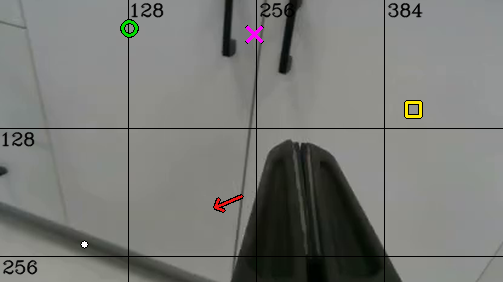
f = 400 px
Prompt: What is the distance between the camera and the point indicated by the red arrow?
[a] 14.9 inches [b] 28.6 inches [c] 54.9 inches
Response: [b]

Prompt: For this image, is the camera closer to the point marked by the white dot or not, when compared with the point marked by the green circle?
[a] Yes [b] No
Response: [b]

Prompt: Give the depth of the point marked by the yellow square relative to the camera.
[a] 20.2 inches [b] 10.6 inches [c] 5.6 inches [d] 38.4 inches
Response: [a]

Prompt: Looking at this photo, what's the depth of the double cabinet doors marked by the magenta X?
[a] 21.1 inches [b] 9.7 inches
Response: [a]

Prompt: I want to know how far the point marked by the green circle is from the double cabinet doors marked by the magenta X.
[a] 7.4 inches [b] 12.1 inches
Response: [a]

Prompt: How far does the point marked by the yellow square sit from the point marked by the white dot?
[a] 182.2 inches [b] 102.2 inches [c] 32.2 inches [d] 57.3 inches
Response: [c]

